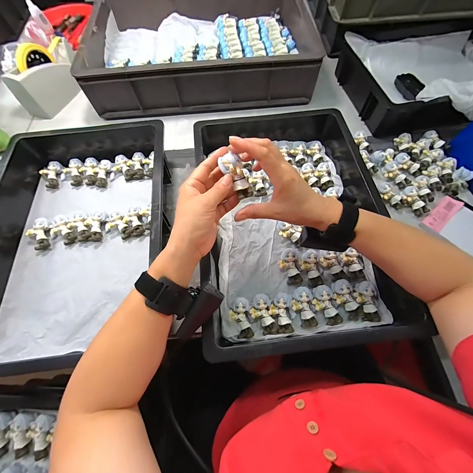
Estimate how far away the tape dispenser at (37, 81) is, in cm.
59.2
